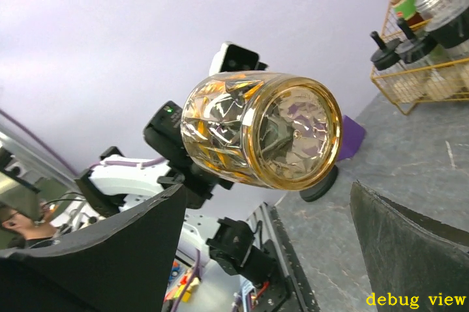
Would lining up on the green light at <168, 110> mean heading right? No.
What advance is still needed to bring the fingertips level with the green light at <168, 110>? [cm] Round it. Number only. 18
